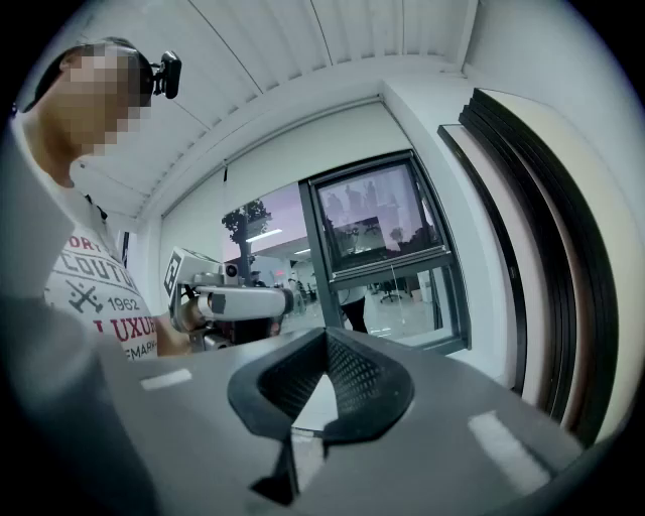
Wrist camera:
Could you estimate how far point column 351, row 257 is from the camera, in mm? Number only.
997
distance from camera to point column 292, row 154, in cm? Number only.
109.1
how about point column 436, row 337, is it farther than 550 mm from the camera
yes
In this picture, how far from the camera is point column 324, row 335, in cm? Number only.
9.8
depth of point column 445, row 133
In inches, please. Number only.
22.8
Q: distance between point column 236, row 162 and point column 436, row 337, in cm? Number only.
242.2
